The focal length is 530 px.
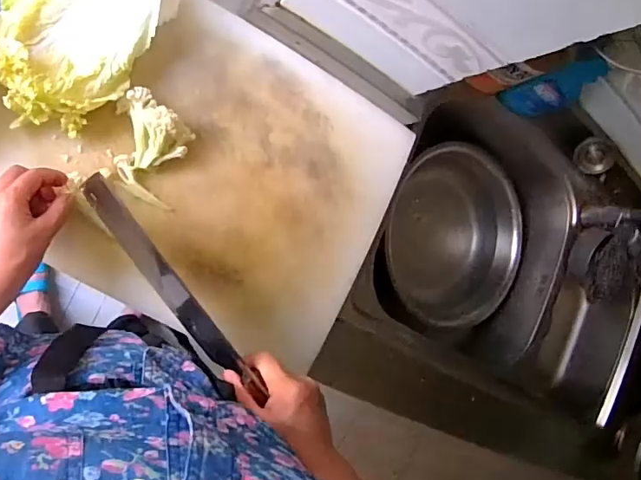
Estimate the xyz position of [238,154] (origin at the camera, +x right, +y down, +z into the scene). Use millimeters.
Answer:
(-89, -94, 574)

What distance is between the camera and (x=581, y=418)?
0.971 m

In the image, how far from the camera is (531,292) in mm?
913

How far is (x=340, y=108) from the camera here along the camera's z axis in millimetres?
627

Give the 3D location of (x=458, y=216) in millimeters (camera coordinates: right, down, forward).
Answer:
(271, -41, 1016)

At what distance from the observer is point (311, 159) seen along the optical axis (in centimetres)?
61.1

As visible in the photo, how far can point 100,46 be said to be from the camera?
47.3cm

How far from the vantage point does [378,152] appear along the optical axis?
0.651 m

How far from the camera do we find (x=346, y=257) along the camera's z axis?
643 millimetres

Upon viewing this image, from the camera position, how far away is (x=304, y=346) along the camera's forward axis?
621 millimetres

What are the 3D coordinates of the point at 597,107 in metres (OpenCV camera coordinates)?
(0.457, -0.194, 0.756)

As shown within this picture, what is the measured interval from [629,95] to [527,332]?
1.369 feet

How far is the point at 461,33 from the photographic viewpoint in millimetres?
480

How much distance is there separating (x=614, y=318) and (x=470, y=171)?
0.530 m
